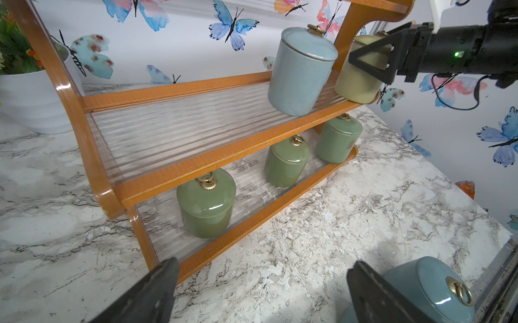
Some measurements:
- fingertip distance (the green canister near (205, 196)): 14.2 centimeters.
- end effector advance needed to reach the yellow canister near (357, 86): 29.0 centimeters.
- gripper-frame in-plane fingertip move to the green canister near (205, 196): 6.7 centimeters left and 4.4 centimeters down.
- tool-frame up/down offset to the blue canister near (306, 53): 10.1 centimeters up.
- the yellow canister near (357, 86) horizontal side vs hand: Right.
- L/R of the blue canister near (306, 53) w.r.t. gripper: Right.
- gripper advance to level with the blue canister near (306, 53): 18.5 centimeters.
